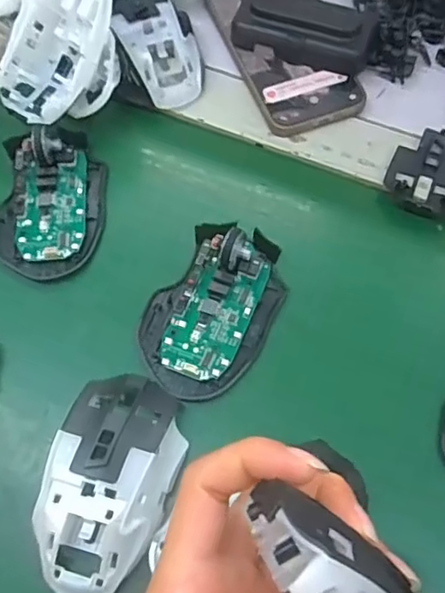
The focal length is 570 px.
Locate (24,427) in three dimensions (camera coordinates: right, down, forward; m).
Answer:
(-0.116, 0.077, 0.334)

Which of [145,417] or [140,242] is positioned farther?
[140,242]

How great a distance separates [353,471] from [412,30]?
0.35 metres

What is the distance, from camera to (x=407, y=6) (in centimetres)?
46.2

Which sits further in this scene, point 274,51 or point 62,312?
point 274,51

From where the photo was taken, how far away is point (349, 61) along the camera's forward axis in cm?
42.8

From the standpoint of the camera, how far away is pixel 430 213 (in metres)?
0.38

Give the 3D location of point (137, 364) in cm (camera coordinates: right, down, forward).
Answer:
(-5.1, 4.1, 34.3)

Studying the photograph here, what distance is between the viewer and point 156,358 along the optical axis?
34.4 centimetres

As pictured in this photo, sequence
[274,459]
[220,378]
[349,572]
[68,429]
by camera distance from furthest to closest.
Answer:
[220,378] > [68,429] > [274,459] > [349,572]

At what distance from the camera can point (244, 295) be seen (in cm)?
35.7

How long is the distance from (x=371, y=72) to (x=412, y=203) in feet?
0.42

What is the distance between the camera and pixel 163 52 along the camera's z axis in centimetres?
43.2

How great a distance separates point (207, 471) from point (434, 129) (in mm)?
323

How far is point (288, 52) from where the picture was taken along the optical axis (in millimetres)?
436

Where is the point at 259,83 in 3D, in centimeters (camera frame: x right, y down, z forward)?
(2.8, -15.9, 43.4)

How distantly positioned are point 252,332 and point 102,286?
4.08 inches

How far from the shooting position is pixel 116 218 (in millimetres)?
395

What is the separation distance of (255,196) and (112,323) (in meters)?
0.13

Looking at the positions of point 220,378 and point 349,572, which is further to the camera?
point 220,378

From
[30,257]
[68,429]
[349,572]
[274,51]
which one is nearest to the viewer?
[349,572]

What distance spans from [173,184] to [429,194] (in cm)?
17.8

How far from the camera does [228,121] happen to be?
430mm
